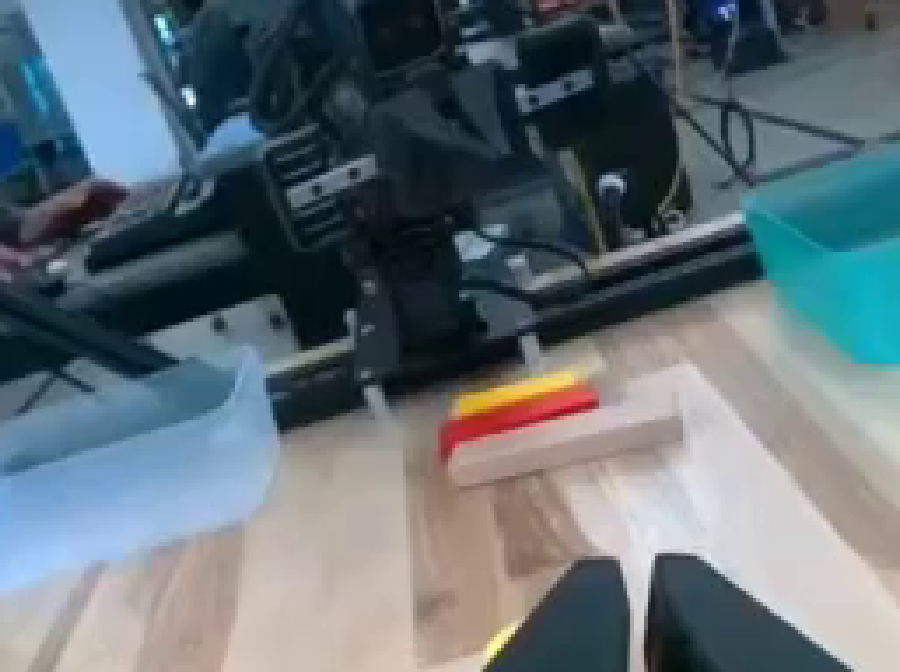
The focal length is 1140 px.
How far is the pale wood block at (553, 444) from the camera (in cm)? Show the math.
Real span ≈ 12.0 cm
Edges: (448, 470), (679, 413)
Span in pixels = √((679 - 448)² + (470 - 413)²) = 238 px
Depth = focal length · real span / span in pixels = 1140 · 12.0 / 238 = 57.5 cm
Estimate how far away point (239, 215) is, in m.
1.156
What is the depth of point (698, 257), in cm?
76.0
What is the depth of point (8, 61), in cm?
354.7
